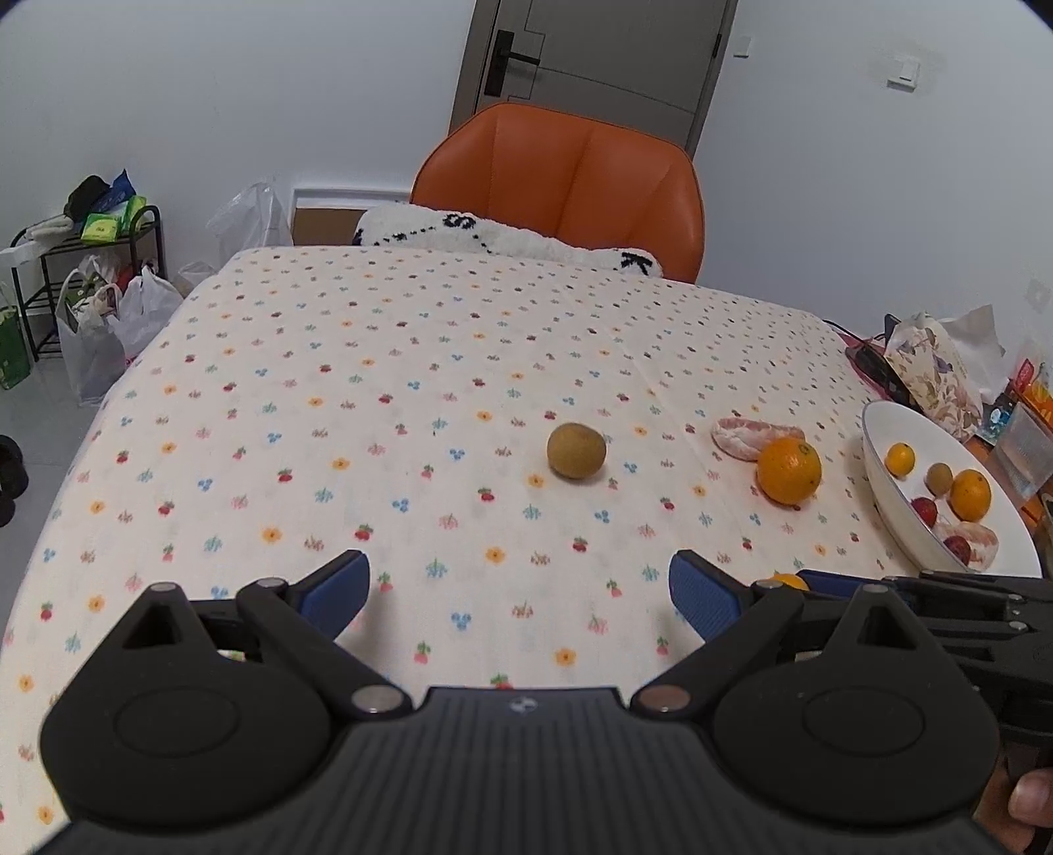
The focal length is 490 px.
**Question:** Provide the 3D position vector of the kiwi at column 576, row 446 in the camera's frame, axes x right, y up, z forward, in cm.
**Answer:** (2.4, -0.3, 22.2)

